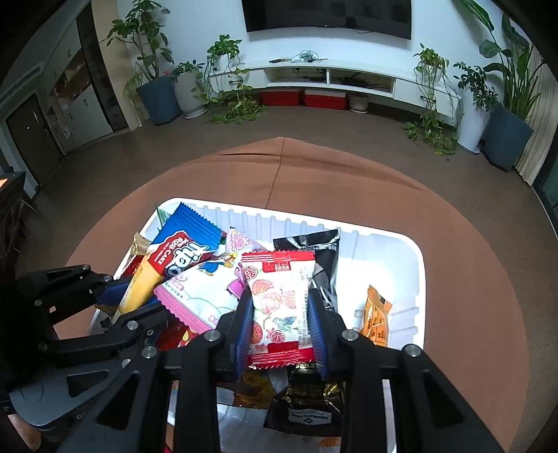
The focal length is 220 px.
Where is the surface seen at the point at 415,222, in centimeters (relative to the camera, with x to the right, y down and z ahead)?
(15.3, -2.1, 20.7)

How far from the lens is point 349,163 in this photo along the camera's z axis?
268mm

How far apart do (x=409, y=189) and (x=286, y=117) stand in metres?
1.50

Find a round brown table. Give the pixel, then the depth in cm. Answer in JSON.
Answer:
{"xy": [314, 181], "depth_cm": 25.3}

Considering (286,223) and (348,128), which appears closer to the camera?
(286,223)

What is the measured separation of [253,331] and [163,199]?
0.816 ft

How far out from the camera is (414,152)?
42.88 inches

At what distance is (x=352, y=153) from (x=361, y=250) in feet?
3.65

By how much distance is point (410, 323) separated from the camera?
0.13 metres

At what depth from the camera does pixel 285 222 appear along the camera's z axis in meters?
0.19

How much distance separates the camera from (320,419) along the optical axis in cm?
8.6

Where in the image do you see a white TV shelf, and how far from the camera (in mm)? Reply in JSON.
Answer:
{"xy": [331, 77], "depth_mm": 1300}

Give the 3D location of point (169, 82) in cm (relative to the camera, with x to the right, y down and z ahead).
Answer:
(-102.5, -148.9, 139.6)

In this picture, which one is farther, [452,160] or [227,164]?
[452,160]

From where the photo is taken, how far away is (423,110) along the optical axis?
113.1 centimetres

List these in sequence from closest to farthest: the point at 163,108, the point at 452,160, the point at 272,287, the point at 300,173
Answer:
the point at 272,287 → the point at 300,173 → the point at 452,160 → the point at 163,108

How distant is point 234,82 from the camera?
4.626 ft

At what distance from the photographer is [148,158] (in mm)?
1403

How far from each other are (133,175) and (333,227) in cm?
167.5
